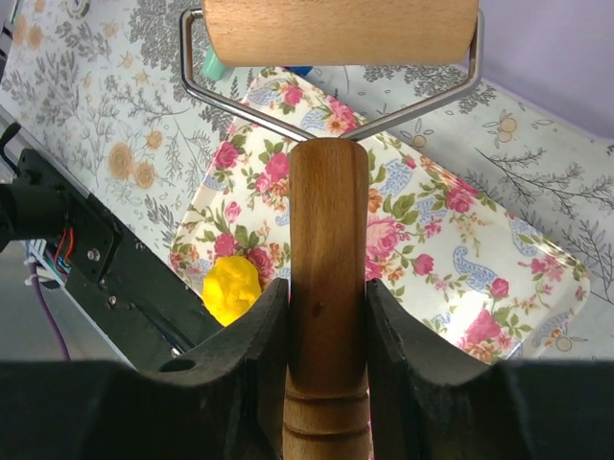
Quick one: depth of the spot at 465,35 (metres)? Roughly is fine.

0.14 m

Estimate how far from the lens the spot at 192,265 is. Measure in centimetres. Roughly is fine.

41 cm

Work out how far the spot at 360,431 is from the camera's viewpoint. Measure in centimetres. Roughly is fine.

13 cm

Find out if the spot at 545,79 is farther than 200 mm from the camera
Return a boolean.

true

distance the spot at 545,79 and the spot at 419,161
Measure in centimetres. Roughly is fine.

9 cm

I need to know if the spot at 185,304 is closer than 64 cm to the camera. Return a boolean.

true

